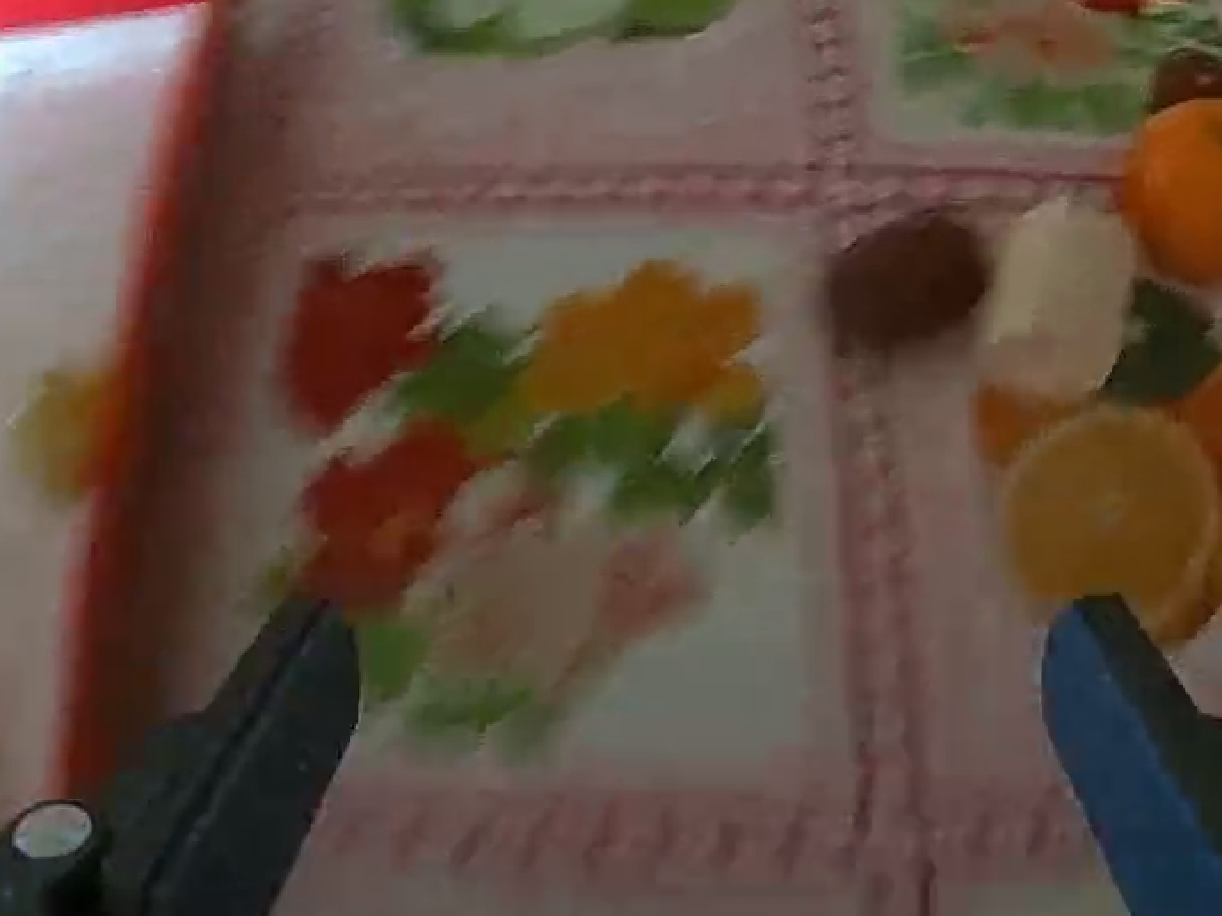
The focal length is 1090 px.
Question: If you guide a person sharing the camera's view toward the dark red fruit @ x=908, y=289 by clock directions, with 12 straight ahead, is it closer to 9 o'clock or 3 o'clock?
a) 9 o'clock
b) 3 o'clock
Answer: b

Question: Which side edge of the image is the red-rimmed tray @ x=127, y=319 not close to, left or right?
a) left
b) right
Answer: b

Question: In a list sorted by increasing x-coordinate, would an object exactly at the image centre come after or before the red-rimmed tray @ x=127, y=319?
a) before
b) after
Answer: b

